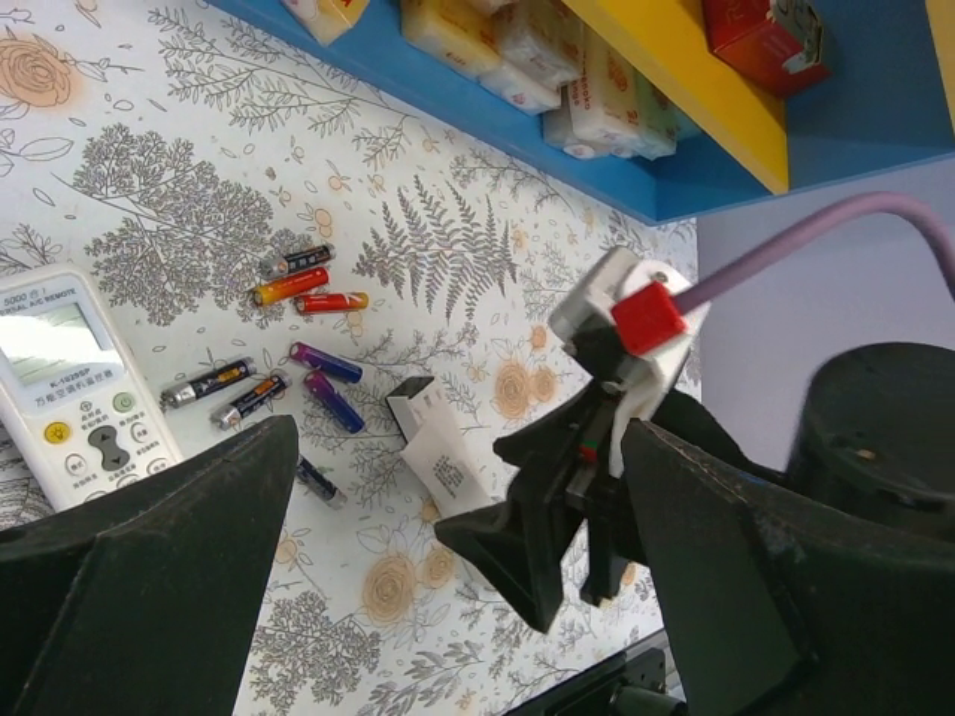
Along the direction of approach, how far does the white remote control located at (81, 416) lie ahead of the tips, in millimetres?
44 mm ahead.
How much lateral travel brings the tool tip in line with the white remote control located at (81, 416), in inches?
From here, 5.8 in left.
